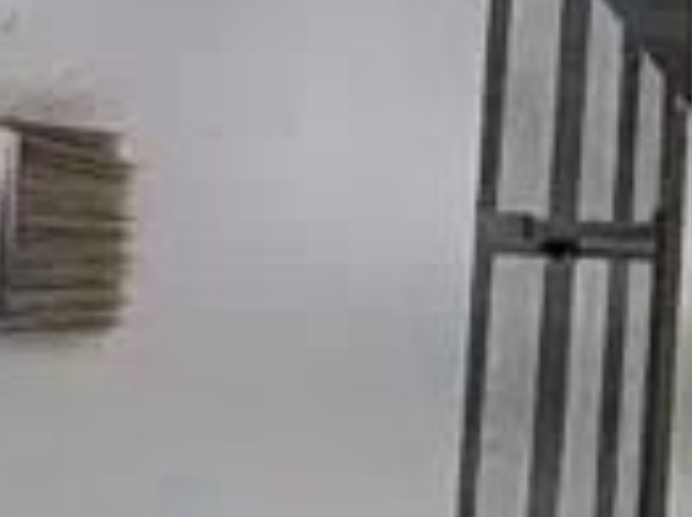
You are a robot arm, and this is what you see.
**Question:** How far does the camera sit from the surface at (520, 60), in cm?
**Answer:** around 339 cm

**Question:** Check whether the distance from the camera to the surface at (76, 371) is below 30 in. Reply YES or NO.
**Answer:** YES

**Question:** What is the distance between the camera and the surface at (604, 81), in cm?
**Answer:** around 442 cm

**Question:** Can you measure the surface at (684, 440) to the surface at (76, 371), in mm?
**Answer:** around 1074 mm

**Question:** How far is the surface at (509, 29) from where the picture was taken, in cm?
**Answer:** around 330 cm

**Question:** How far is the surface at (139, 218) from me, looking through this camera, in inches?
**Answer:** around 13 in

